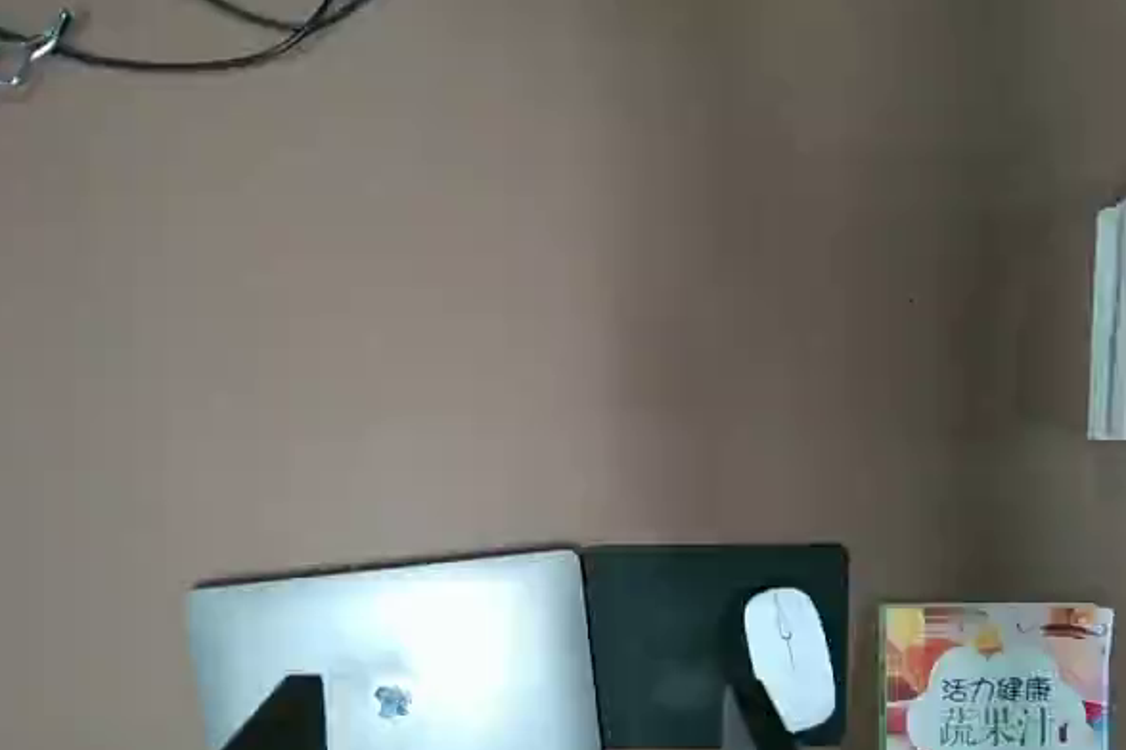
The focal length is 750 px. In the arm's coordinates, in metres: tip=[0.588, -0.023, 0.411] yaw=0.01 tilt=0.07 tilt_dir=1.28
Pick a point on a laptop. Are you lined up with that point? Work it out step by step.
Laptop: pixel (452, 664)
Spot straight below the gripper: (555, 484)
Offset right in the image ≈ -0.079 m
Offset up in the image ≈ -0.137 m
Image right, in the arm's axes = (cos(yaw), sin(yaw)) = (cos(0.01), sin(0.01)) = (1.000, 0.010)
Image up, in the arm's axes = (-sin(yaw), cos(yaw)) = (-0.010, 1.000)
Move = offset right · image right + offset up · image up = -0.079 · (1.000, 0.010) + (-0.137) · (-0.010, 1.000) = (-0.078, -0.138) m
Goal = tip + move = (0.588, -0.023) + (-0.078, -0.138) = (0.510, -0.161) m
Distance to move = √((-0.078)² + (-0.138)²) = 0.159 m
Lined up (within 0.02 m)? 0.159 ≥ 0.02, so no
